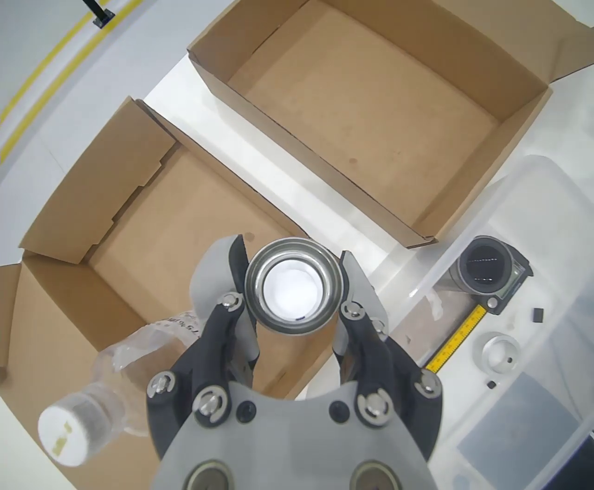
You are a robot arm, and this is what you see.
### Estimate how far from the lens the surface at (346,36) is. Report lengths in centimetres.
27.4 centimetres.

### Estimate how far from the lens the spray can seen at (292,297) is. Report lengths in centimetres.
10.8 centimetres.

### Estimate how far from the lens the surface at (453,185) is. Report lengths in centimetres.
24.7 centimetres.

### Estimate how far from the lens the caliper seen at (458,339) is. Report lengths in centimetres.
23.7 centimetres.

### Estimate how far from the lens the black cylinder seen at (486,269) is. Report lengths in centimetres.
18.4 centimetres.

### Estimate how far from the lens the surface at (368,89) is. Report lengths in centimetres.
26.8 centimetres.

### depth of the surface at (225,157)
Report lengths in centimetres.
27.9 centimetres.

